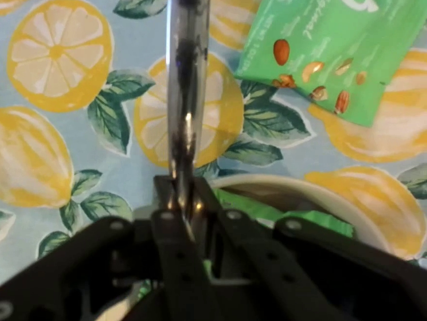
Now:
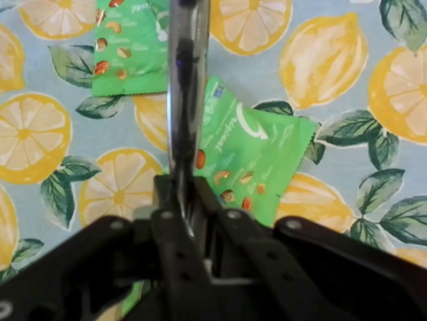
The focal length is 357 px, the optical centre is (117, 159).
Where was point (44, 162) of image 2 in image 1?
[86, 82]
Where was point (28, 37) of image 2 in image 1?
out of view
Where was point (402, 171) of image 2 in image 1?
out of view
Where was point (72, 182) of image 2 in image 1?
[122, 102]
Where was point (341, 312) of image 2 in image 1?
on the gripper
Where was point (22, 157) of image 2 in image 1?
[59, 80]
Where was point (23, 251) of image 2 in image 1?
[80, 183]
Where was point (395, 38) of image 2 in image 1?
out of view
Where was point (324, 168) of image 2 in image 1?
out of view
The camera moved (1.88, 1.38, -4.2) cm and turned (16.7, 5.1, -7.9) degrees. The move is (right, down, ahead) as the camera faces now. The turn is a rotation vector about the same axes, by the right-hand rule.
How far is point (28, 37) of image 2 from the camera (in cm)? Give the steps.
Match in image 1: out of view, so can't triangulate
Depth by eye ≈ 30.9 cm
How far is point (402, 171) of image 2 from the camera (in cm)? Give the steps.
Match in image 1: out of view, so can't triangulate
Depth by eye ≈ 27.4 cm
